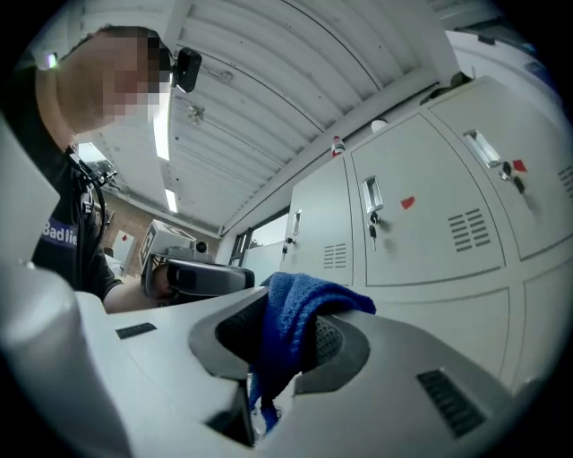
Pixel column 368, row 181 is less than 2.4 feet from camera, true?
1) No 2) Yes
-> 2
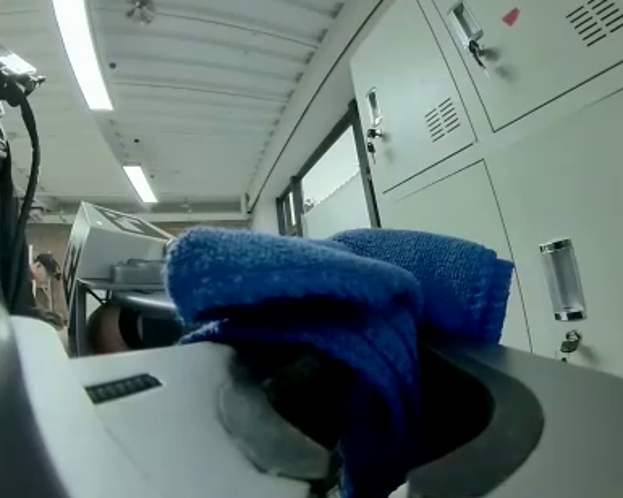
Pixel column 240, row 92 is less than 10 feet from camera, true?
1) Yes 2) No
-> 1
